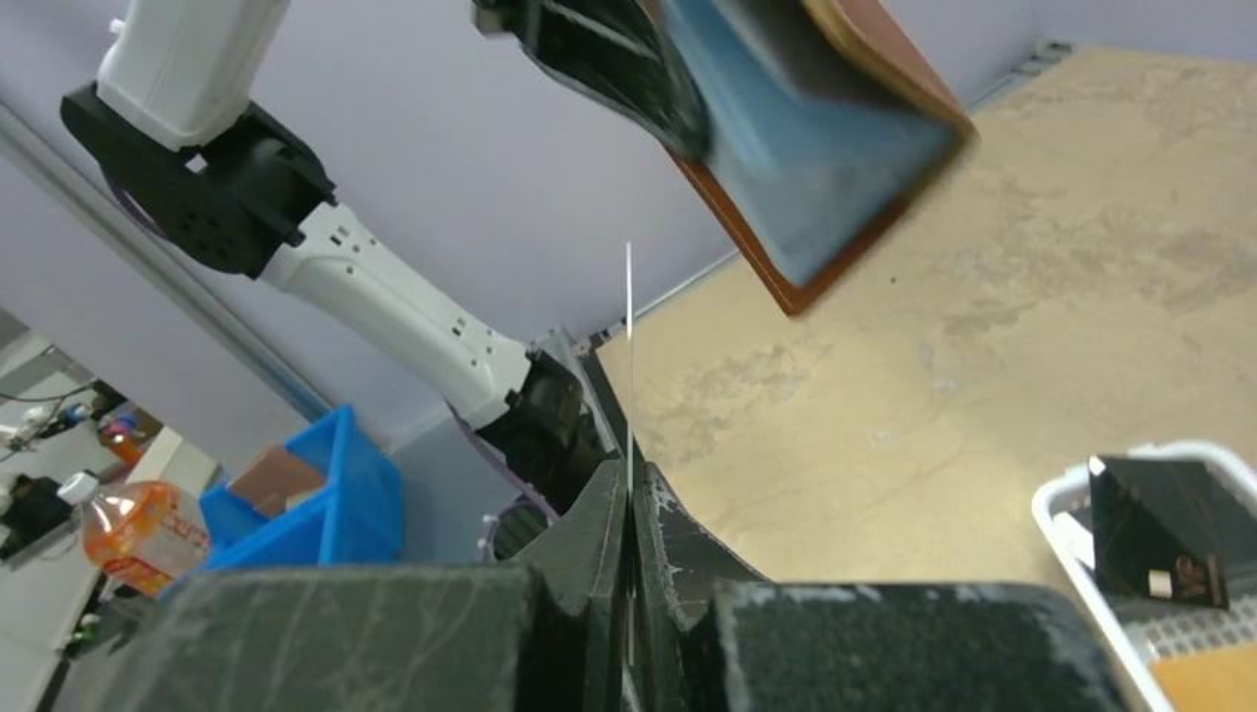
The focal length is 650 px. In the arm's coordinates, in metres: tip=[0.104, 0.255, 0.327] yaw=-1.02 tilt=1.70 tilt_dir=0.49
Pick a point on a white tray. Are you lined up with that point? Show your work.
White tray: pixel (1180, 631)
Going straight down, the gripper lands: below the image
Gap right in the image ≈ 0.158 m
Gap up in the image ≈ 0.068 m
Image right, in the arm's axes = (cos(yaw), sin(yaw)) = (cos(-1.02), sin(-1.02)) = (0.523, -0.852)
Image up, in the arm's axes = (-sin(yaw), cos(yaw)) = (0.852, 0.523)
Move = gap right * image right + gap up * image up = 0.158 * (0.523, -0.852) + 0.068 * (0.852, 0.523) = (0.141, -0.099) m
Goal = tip + move = (0.104, 0.255) + (0.141, -0.099) = (0.245, 0.156) m
Distance to move = sqrt(0.141^2 + (-0.099)^2) = 0.172 m
Lined up (within 0.02 m)? 0.172 >= 0.02, so no
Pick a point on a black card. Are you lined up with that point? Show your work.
Black card: pixel (1158, 497)
Going straight down, the gripper lands: below the image
Gap right in the image ≈ 0.184 m
Gap up in the image ≈ 0.132 m
Image right, in the arm's axes = (cos(yaw), sin(yaw)) = (cos(-1.02), sin(-1.02)) = (0.523, -0.852)
Image up, in the arm's axes = (-sin(yaw), cos(yaw)) = (0.852, 0.523)
Move = gap right * image right + gap up * image up = 0.184 * (0.523, -0.852) + 0.132 * (0.852, 0.523) = (0.209, -0.088) m
Goal = tip + move = (0.104, 0.255) + (0.209, -0.088) = (0.313, 0.167) m
Distance to move = sqrt(0.209^2 + (-0.088)^2) = 0.227 m
Lined up (within 0.02 m)? 0.227 >= 0.02, so no
